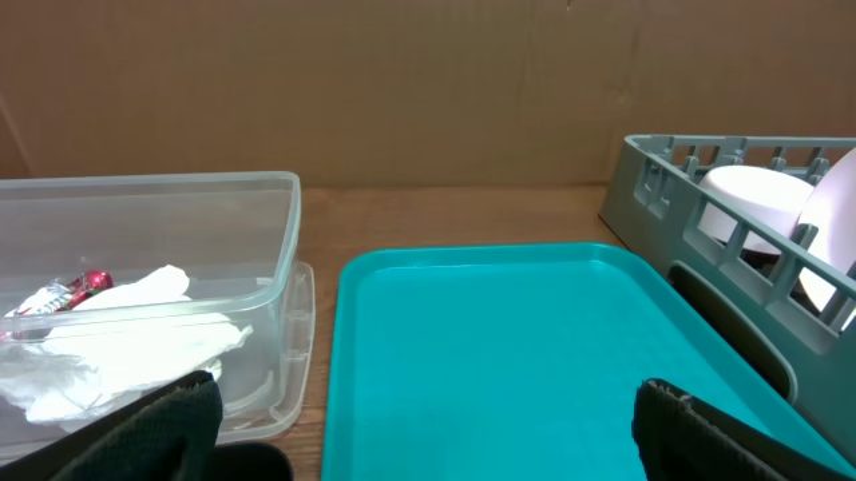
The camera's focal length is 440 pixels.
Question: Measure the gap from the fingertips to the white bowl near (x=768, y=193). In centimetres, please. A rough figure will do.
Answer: 44 cm, roughly.

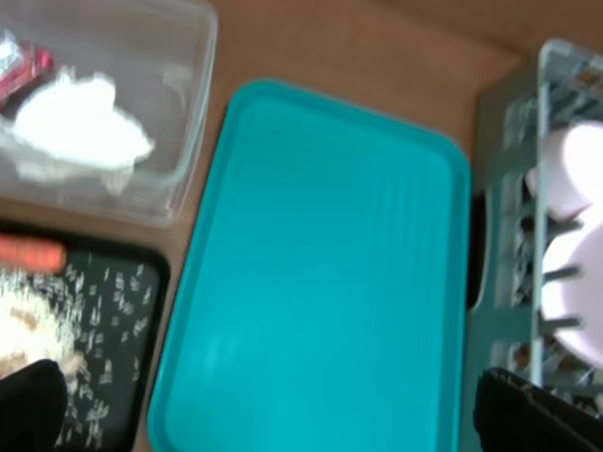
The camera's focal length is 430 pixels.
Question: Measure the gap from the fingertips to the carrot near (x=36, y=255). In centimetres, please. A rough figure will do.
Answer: 35 cm, roughly.

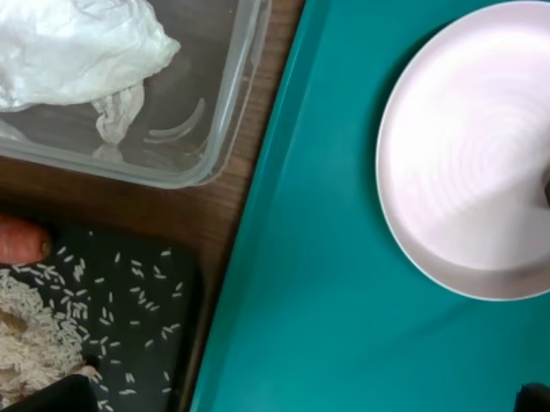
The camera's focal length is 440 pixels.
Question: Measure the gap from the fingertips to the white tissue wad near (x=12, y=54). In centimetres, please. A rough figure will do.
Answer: 23 cm, roughly.

